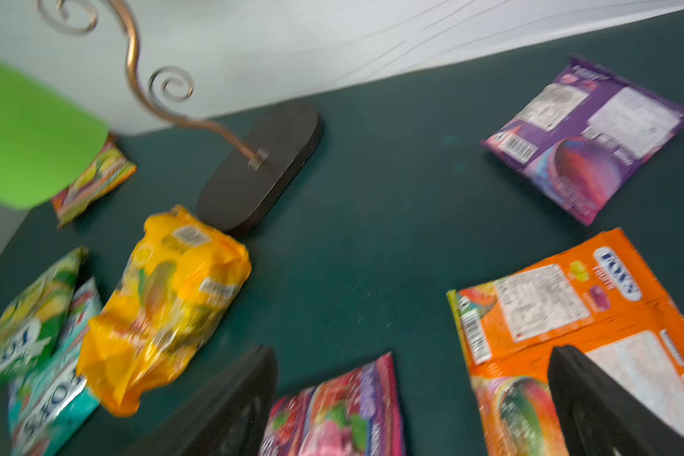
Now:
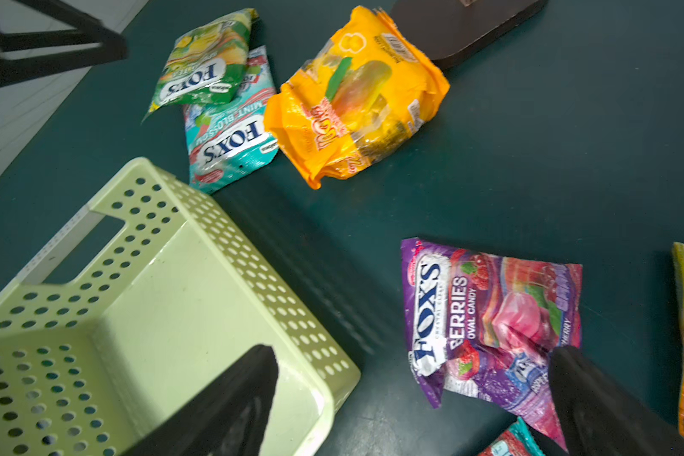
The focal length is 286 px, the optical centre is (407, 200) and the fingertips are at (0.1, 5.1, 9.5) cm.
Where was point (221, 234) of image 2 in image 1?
out of view
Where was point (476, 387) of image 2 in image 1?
out of view
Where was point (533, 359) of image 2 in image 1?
out of view
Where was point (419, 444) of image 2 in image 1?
out of view
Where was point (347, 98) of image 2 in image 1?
[151, 303]
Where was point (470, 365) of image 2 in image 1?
out of view
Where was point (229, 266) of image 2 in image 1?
out of view
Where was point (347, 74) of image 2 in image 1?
[145, 282]
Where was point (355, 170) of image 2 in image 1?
[182, 364]
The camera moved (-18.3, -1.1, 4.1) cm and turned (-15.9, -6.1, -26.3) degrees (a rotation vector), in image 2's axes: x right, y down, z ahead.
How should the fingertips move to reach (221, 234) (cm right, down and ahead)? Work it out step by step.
Match in image 1: out of view, so can't triangulate
Depth ≈ 27.1 cm
Right of the camera ≈ -17.7 cm
Down from the camera ≈ 3.0 cm
Offset = (right, down, depth) − fingertips = (-17.7, 3.0, 27.1) − (0.1, 5.1, 9.5) = (-17.8, -2.1, 17.6) cm
Would the fingertips close on that exact spot? no
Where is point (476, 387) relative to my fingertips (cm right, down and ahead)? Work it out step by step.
Match in image 1: out of view, so can't triangulate
Depth ≈ 23.3 cm
Right of the camera ≈ 5.6 cm
Down from the camera ≈ 14.3 cm
Offset = (right, down, depth) − fingertips = (5.6, 14.3, 23.3) − (0.1, 5.1, 9.5) = (5.5, 9.2, 13.8) cm
Would the fingertips close on that exact spot? no
